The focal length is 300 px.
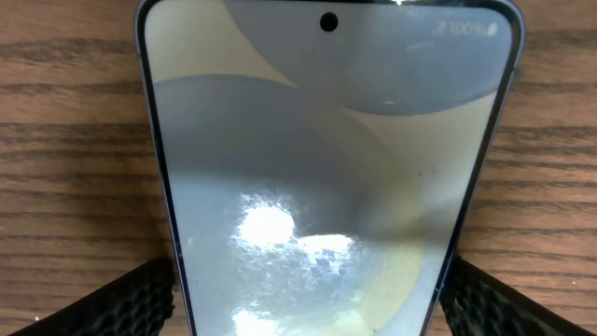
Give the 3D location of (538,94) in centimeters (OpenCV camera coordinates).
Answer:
(5.6, -1.7, 7.0)

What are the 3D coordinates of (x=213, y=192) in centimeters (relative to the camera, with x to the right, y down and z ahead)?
(-2.2, 0.6, 7.8)

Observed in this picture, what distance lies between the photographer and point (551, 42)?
65 mm

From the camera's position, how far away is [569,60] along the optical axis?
67 millimetres

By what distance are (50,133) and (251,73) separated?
0.05 meters

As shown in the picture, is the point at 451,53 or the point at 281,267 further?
the point at 281,267

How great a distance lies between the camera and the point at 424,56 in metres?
0.06

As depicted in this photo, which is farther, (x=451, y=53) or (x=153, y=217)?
(x=153, y=217)

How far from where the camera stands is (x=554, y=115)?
0.07 metres

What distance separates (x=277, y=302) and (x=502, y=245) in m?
0.07

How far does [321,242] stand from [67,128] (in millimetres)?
71

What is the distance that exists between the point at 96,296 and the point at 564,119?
0.390ft

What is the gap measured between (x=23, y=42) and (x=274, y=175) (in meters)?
0.06

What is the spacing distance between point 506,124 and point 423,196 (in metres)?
0.03

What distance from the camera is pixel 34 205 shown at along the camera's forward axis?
84mm

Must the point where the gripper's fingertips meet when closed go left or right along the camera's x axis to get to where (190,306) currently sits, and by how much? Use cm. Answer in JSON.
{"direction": "left", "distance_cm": 3.4}

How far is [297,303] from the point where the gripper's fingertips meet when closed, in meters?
0.008

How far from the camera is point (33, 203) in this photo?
8.4cm

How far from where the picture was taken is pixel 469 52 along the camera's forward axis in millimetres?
62

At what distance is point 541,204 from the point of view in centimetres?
8.4

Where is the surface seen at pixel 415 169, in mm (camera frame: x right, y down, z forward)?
(28, 0, 74)

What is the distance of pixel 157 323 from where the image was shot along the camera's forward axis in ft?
0.29

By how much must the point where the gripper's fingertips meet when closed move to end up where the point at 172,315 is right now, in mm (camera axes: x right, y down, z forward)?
(-42, 16, 7)
